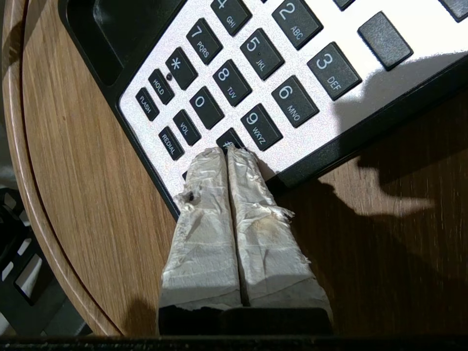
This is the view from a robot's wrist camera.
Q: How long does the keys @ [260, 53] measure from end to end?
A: about 1.5 centimeters
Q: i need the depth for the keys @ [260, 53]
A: about 10.7 centimeters
